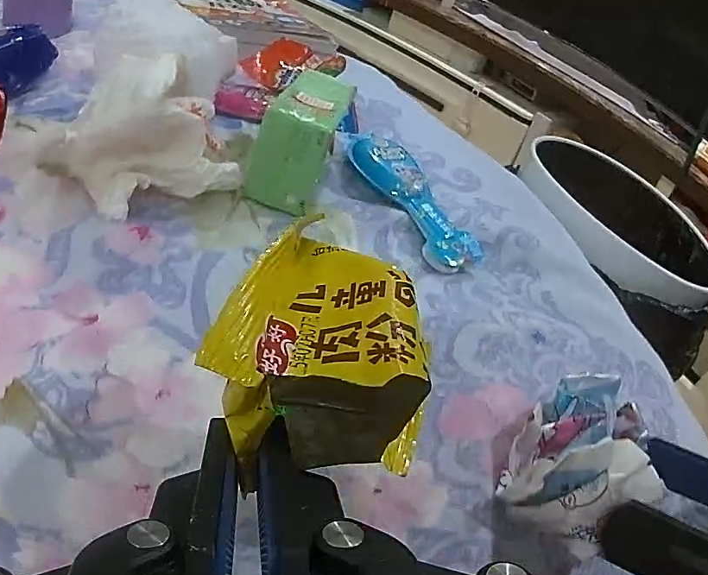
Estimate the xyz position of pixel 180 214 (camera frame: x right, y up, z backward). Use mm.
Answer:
(-75, 32, -223)

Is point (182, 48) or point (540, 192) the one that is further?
point (540, 192)

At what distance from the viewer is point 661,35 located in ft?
3.686

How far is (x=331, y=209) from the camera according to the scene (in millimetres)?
265

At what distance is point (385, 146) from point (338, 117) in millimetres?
64

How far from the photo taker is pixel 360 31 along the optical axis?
151.9 centimetres

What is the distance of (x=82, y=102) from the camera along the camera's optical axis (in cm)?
28.5

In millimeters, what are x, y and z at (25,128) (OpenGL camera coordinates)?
(-169, 87, -234)

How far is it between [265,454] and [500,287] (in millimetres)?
197

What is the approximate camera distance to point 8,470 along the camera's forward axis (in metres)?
0.120

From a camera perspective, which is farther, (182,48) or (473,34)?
(473,34)

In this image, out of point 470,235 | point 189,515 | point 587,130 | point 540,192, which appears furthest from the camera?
point 587,130

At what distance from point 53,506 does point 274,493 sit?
74 millimetres

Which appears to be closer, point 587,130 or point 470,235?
point 470,235

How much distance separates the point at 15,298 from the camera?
162 mm

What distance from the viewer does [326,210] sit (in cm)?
26.4

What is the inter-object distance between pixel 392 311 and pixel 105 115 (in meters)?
0.161

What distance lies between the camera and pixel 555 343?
9.95 inches

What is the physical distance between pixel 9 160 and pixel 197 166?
97 mm

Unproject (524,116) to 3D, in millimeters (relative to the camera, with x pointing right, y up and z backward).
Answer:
(463, 440, -1303)

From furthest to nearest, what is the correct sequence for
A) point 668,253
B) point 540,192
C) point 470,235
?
point 668,253
point 540,192
point 470,235

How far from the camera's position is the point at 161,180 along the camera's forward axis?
21.1 cm

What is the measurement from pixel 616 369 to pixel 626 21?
1.346 m
